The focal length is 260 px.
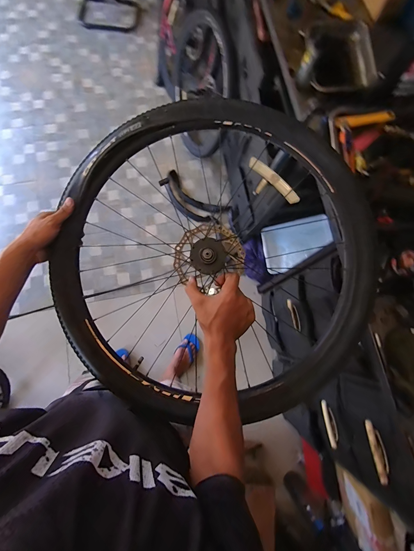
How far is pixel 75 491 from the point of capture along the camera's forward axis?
0.197 meters

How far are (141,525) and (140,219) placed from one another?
5.113 ft

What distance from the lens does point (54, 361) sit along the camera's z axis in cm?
138.0

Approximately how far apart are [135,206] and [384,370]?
1.446m

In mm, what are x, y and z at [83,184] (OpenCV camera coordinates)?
(-248, -183, 513)

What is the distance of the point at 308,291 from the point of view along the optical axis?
2.811 ft

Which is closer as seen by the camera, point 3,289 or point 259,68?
point 3,289

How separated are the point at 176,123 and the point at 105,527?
590mm

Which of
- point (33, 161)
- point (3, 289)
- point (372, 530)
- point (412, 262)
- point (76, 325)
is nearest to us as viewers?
point (3, 289)

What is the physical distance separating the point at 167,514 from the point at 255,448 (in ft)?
4.165

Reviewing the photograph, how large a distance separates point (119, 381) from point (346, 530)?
1200mm

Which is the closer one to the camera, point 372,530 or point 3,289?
point 3,289

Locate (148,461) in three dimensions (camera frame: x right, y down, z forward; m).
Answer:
(-0.064, 0.203, 0.285)

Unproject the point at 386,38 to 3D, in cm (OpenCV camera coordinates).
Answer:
(59.7, -79.3, 85.4)

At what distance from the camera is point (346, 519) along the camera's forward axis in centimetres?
103.6

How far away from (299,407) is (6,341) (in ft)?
4.488

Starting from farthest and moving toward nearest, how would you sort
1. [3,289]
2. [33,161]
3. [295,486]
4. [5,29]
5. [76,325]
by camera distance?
1. [5,29]
2. [33,161]
3. [295,486]
4. [76,325]
5. [3,289]

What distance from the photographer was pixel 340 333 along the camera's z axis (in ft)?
1.573

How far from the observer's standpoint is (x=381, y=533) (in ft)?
2.609

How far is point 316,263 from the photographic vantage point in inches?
32.17

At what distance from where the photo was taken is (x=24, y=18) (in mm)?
1833

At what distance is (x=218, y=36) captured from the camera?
1.147 m

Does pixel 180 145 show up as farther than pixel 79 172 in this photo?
Yes
